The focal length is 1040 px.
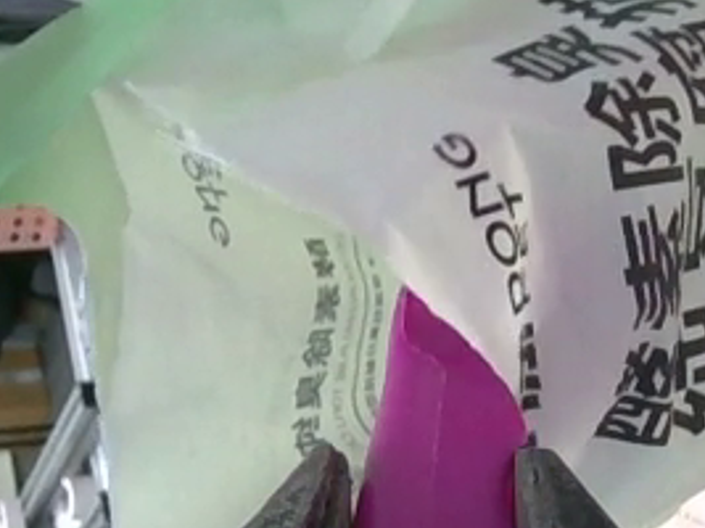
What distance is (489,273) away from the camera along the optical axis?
0.159 metres

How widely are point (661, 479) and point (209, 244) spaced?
0.332ft

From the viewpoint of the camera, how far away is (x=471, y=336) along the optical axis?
0.506ft

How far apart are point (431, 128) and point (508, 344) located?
39 millimetres

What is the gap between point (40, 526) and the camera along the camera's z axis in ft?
3.875

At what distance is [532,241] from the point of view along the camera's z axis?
0.165 metres

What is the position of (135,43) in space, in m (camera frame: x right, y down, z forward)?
(-0.042, -0.043, 0.212)

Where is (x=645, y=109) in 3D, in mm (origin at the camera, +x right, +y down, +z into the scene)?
(54, -28, 186)

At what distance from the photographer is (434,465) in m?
0.131

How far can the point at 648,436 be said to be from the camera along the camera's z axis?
0.628 feet

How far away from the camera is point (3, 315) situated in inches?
96.86

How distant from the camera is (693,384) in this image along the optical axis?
196 mm

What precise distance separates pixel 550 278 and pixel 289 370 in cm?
6.2

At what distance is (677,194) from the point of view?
0.615ft

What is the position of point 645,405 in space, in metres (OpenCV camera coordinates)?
(0.055, 0.026, 0.187)
